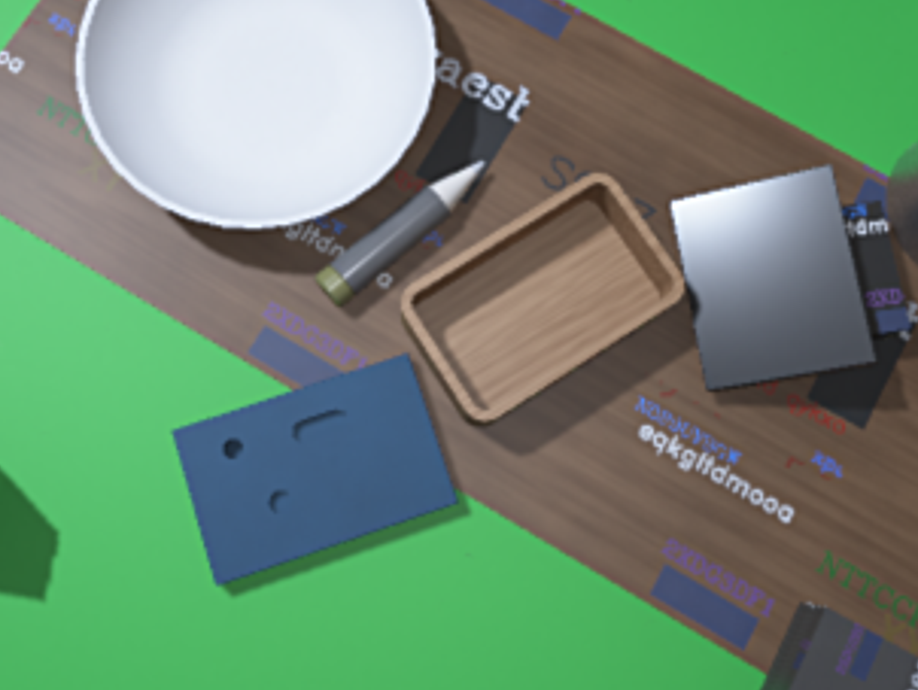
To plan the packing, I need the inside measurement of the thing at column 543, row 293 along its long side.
Approximately 10.3 cm.

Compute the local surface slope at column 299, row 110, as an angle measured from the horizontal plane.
Approximately 0 deg.

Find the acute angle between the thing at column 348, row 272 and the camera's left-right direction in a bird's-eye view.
Approximately 41 deg.

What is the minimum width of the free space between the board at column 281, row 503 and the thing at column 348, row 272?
Approximately 2.9 cm.

